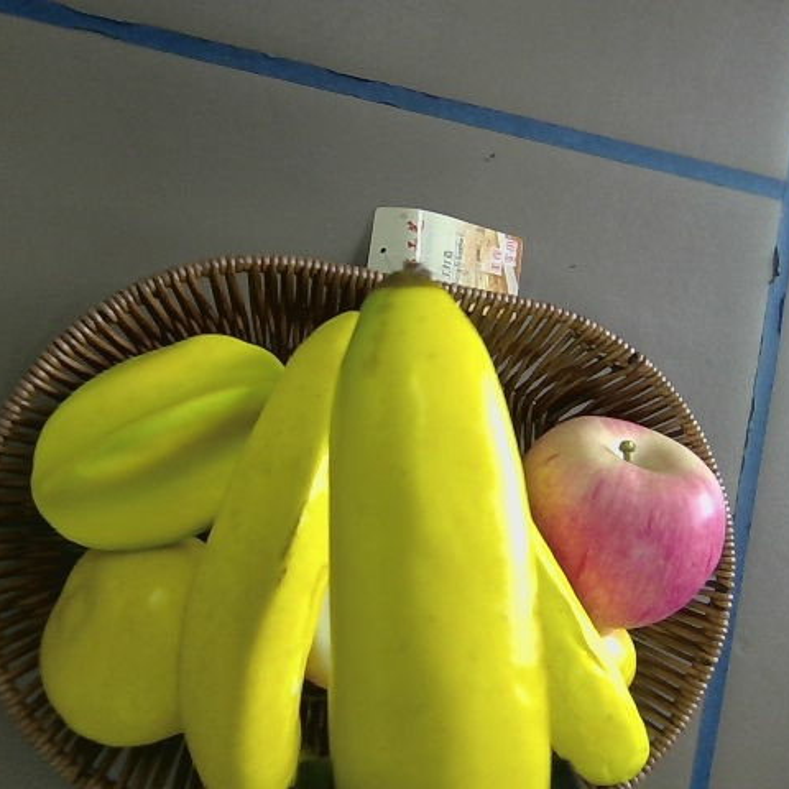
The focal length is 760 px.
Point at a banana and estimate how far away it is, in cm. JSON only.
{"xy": [438, 689], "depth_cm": 11.2}
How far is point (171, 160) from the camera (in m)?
0.34
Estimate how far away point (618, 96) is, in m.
0.37
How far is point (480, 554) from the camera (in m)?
0.12
